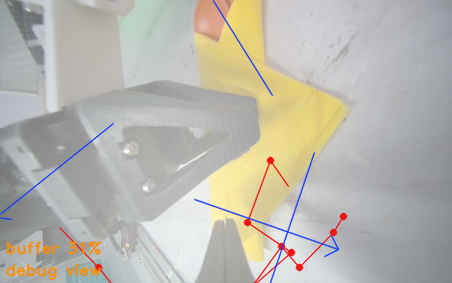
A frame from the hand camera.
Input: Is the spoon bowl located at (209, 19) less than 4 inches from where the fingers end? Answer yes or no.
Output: No.
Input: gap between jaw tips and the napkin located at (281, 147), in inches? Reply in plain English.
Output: Around 2.4 inches, I'd say.
